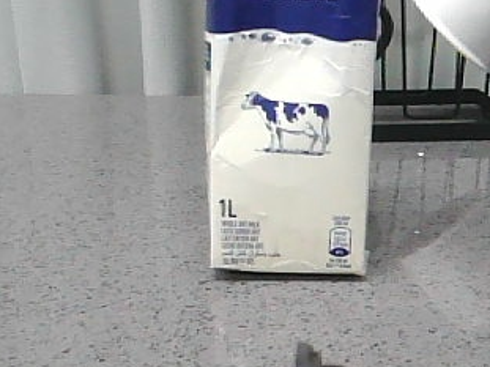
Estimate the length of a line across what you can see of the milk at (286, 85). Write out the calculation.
True span: about 7.2 cm
Endpoints: (205, 85), (372, 86)
Span in pixels = sqrt((372 - 205)^2 + (86 - 85)^2) = 167 px
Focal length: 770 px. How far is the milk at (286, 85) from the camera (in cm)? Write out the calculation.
Distance from the camera = focal length * true span / span in pixels = 770 * 7.2 / 167 = 33.2 cm
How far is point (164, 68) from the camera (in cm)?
74.6
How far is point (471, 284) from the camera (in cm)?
36.4
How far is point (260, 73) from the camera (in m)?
0.331
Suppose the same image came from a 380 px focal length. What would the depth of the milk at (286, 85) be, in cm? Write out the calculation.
Distance from the camera = focal length * true span / span in pixels = 380 * 7.2 / 167 = 16.4 cm
